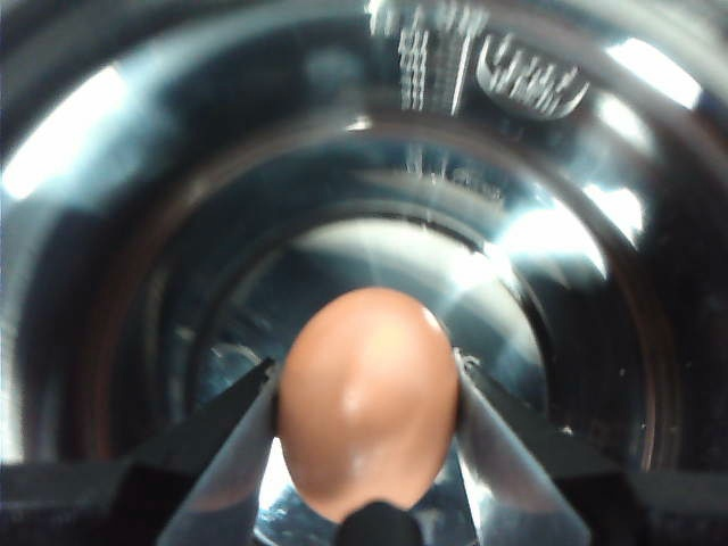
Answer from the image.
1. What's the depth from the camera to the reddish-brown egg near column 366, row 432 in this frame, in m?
About 0.102 m.
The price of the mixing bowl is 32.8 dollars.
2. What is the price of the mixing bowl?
The mixing bowl costs 32.8 dollars.
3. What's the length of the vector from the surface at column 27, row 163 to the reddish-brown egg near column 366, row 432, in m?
Approximately 0.101 m.
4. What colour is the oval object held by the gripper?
Orange-brown
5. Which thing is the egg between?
The egg is between the two fingers of the gripper.
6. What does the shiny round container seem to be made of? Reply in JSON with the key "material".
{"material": "metal"}
